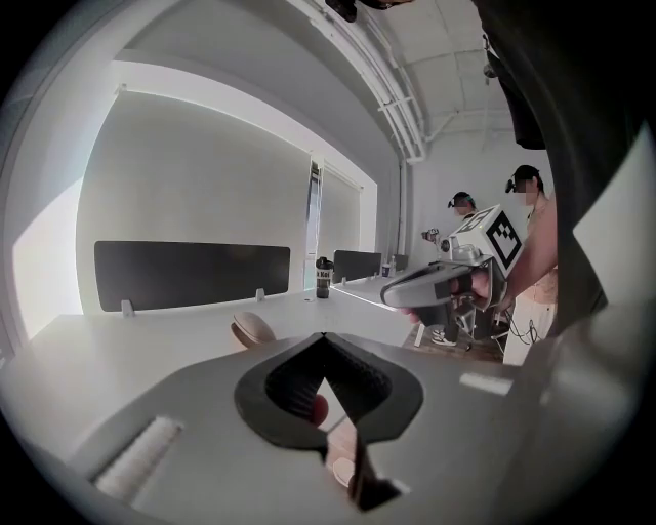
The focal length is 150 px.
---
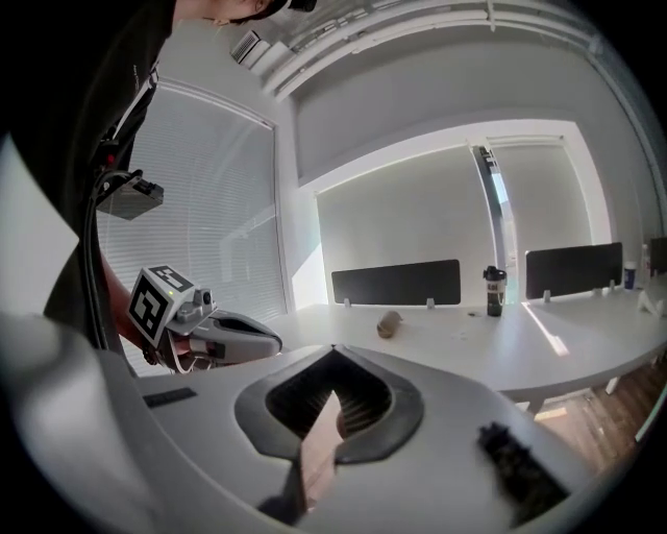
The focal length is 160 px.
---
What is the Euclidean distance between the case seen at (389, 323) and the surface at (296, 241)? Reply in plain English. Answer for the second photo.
Estimated: 0.923 metres.

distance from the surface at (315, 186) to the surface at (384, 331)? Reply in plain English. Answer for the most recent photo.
~1.243 metres

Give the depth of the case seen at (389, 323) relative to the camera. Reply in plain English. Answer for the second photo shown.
The camera is 0.583 metres from the case seen at (389, 323).

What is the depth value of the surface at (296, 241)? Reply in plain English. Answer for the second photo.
Its depth is about 1.215 metres.

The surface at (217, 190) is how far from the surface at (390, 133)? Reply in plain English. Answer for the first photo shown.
Straight line: 2.567 metres.

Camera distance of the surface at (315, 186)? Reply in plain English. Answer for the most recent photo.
I'd say 1.280 metres.

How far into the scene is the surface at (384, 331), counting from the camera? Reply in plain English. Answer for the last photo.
I'd estimate 0.556 metres.

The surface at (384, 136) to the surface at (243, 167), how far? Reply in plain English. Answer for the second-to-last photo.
About 2.236 metres, straight-line.

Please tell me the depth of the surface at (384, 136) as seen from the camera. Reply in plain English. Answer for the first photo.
That's 1.880 metres.

